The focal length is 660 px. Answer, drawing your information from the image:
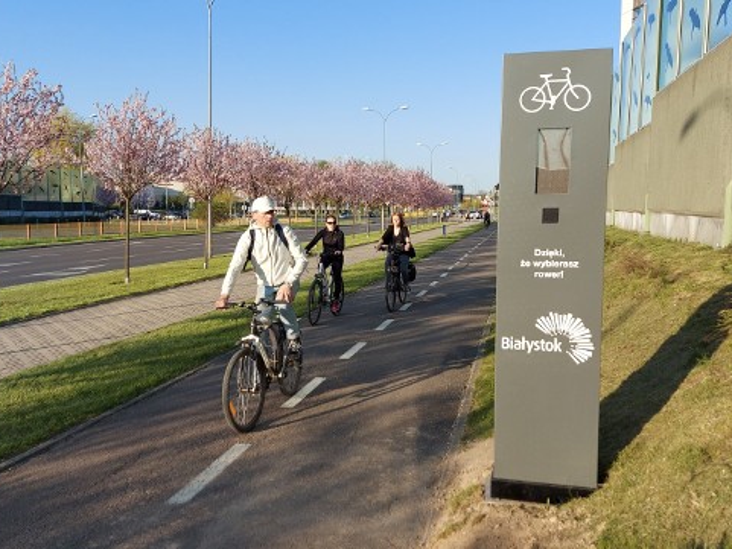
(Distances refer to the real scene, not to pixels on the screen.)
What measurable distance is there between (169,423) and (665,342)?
15.9ft

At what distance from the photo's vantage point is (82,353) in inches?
361

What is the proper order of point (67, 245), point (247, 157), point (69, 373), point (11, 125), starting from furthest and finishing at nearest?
point (67, 245) → point (247, 157) → point (11, 125) → point (69, 373)

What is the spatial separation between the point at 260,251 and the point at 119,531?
3.15 metres

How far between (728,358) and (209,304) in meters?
10.8

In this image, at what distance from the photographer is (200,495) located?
15.0ft

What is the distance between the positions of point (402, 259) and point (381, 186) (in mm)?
41695

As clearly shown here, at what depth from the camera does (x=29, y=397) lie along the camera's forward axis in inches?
273

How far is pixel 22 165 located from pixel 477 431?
43.4 ft

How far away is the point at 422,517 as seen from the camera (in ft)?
14.0

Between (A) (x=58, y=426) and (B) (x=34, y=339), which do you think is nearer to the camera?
(A) (x=58, y=426)

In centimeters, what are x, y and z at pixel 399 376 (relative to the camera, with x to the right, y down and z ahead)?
(40, 122, 791)

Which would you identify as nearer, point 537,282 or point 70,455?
point 537,282

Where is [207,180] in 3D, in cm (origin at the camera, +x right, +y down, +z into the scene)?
(-605, -361, 2518)

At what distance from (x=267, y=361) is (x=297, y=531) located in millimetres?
2480

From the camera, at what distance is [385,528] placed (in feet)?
13.4

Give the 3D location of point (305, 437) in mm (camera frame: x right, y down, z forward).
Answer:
(-535, 1431, 5790)

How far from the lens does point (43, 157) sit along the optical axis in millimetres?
16400

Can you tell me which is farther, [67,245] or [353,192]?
[353,192]

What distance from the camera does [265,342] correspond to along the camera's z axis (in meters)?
6.58

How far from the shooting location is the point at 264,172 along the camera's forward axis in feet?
103

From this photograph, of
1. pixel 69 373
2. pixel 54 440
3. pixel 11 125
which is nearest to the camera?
pixel 54 440

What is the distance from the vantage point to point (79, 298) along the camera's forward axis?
1493 cm
